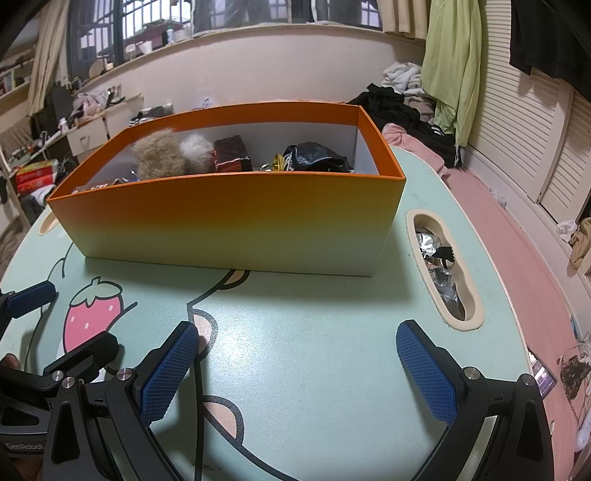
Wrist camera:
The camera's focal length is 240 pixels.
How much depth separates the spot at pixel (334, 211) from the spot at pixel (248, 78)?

105.0 cm

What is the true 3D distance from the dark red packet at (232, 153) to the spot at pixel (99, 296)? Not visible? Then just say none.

15.3 cm

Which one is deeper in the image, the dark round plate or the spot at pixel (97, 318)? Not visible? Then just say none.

none

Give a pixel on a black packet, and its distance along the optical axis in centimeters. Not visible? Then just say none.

(316, 156), 15.8 cm

